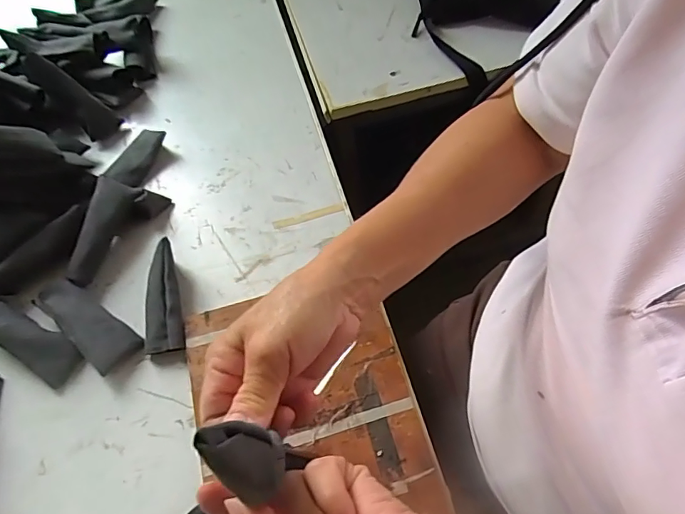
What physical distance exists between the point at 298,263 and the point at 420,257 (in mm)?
192

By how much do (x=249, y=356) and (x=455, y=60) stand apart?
0.482 m

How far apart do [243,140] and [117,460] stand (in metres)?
0.348

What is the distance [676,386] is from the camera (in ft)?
0.629

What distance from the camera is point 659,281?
20.1cm

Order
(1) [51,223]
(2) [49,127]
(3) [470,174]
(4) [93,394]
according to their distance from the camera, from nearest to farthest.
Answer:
(3) [470,174], (4) [93,394], (1) [51,223], (2) [49,127]

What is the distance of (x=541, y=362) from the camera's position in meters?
0.315

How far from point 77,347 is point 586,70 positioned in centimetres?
45.7

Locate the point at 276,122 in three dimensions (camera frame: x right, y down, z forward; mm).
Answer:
(-78, -162, 572)

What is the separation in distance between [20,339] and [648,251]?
0.494 m

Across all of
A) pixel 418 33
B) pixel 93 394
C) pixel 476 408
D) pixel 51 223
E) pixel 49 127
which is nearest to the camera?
pixel 476 408

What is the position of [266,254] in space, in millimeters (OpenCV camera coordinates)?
(-77, -3, 490)

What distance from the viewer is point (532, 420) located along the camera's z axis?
0.330 metres

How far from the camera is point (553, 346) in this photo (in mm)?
294

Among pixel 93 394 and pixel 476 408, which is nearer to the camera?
pixel 476 408

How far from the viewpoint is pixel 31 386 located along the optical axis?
0.443 meters

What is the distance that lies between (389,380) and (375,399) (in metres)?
0.020

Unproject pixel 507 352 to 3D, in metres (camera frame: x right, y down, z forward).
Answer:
(0.133, 0.077, 0.373)

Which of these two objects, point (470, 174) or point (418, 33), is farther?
point (418, 33)

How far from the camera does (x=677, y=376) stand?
0.191 m

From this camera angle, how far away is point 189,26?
65.9 centimetres

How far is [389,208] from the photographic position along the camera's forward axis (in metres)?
0.310

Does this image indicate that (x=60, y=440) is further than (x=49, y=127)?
No
